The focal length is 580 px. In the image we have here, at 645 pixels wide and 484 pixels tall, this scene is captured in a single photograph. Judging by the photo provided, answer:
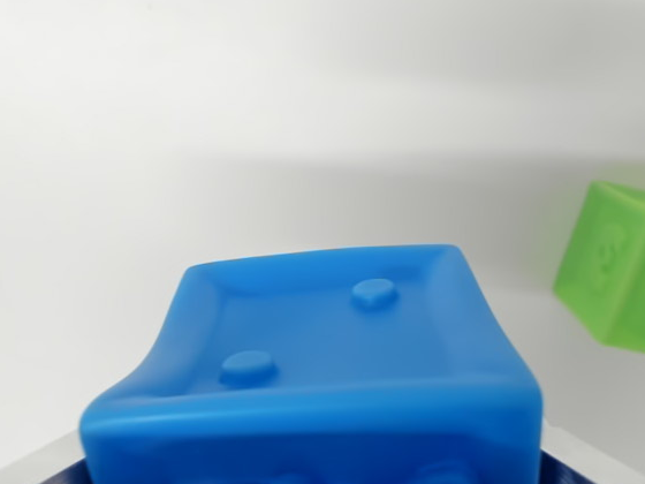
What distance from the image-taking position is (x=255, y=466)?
7.6 cm

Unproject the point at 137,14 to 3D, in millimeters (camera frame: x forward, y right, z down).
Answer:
(239, -75, -92)

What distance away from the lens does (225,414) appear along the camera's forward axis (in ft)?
0.242

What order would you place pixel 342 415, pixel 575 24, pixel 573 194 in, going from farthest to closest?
1. pixel 573 194
2. pixel 575 24
3. pixel 342 415

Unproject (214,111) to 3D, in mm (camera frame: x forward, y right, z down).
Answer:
(250, -46, -56)

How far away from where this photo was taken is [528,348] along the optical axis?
0.917 ft

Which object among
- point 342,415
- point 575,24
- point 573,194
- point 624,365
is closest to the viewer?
point 342,415

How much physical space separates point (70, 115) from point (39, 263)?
0.230 feet

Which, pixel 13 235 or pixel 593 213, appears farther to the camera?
pixel 13 235

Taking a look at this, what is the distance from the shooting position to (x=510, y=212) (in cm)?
26.0

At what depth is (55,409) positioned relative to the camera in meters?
0.295

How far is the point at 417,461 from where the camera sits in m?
0.076

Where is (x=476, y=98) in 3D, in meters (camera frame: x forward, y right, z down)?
(0.245, 0.065, -0.061)

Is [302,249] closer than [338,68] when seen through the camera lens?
No

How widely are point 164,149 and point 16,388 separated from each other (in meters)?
0.143

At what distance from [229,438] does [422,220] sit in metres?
0.199

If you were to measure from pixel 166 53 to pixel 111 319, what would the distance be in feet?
0.411

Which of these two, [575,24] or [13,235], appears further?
[13,235]

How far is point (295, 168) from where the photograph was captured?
10.08 inches

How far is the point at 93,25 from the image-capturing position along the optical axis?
240 millimetres

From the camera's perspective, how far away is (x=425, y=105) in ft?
0.810

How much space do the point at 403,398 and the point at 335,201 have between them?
0.190 meters

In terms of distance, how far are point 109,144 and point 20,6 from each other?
0.207ft
